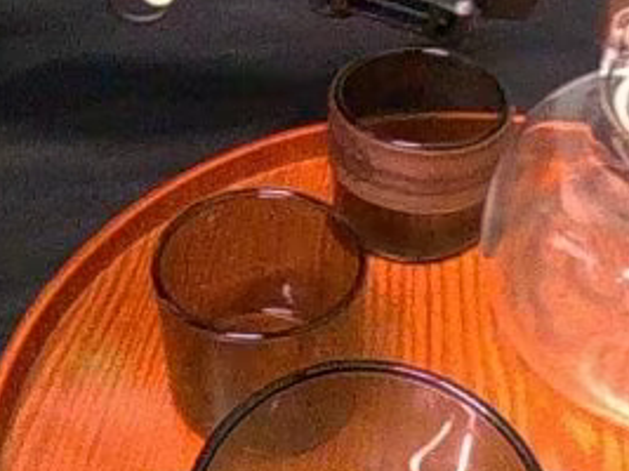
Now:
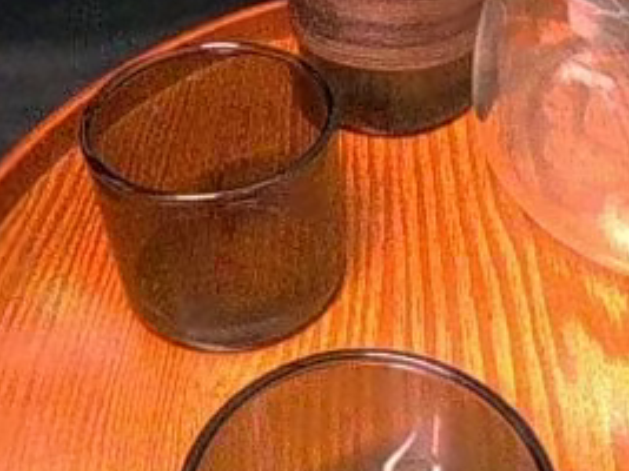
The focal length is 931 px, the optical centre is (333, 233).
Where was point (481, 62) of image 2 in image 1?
[490, 217]
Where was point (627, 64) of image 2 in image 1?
[610, 247]
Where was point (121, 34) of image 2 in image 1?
[176, 138]
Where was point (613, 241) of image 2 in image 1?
[590, 387]
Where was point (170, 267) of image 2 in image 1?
[216, 383]
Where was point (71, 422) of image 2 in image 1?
out of view
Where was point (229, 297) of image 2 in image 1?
hidden
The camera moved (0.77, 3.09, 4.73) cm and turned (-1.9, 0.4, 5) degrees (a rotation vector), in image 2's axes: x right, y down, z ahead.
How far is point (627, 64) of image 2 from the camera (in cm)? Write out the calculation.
Match in image 1: (610, 247)
Lens distortion: small
With the camera's turn undone = (610, 247) rotated by (1.9, -0.4, -5) degrees = (602, 192)
Disparity in y = 192 - 64 = 128 px
Pixels from centre = 192 - 233 = -41 px
Depth = (focal length * move down - pixels from centre * move ahead) / disparity = (931 * 3.09 - (-41) * 4.73) / 128 = (2876.79 - (-193.93)) / 128 = 3070.72 / 128 = 24.0 cm
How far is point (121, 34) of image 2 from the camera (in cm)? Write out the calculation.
Match in image 1: (176, 138)
Lens distortion: small
With the camera's turn undone = (176, 138) rotated by (1.9, -0.4, -5) degrees = (160, 121)
Disparity in y = 121 - 34 = 87 px
Pixels from centre = 121 - 233 = -112 px
Depth = (focal length * move down - pixels from centre * move ahead) / disparity = (931 * 3.09 - (-112) * 4.73) / 87 = (2876.79 - (-529.76)) / 87 = 3406.55 / 87 = 39.2 cm
